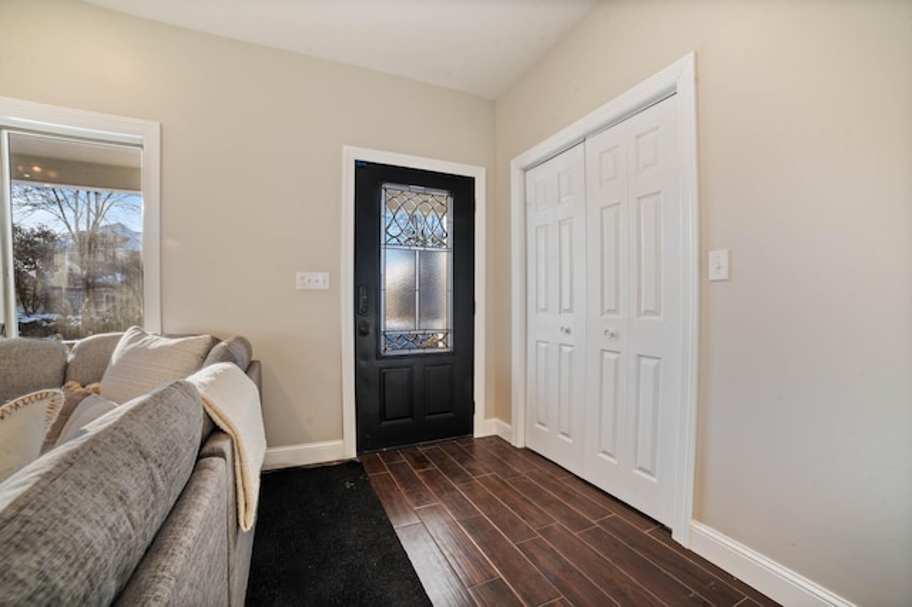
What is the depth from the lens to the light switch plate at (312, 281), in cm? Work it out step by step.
Edges: (295, 280), (329, 280)
Physical size parallel to the image plane ~ 22.9 cm
Apparent size = 329 - 295 = 34 px
Focal length ~ 370 px
Depth = focal length * physical size / apparent size = 370 * 22.9 / 34 = 249.2 cm
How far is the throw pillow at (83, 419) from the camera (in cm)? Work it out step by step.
Edges: (55, 445), (114, 402)
Physical size parallel to the image plane ~ 17.7 cm
Apparent size = sqrt((114 - 55)**2 + (445 - 402)**2) = 73 px
Depth = focal length * physical size / apparent size = 370 * 17.7 / 73 = 89.7 cm
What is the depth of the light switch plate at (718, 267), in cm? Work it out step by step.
Edges: (718, 249), (718, 281)
Physical size parallel to the image plane ~ 13.0 cm
Apparent size = 281 - 249 = 32 px
Depth = focal length * physical size / apparent size = 370 * 13.0 / 32 = 150.3 cm
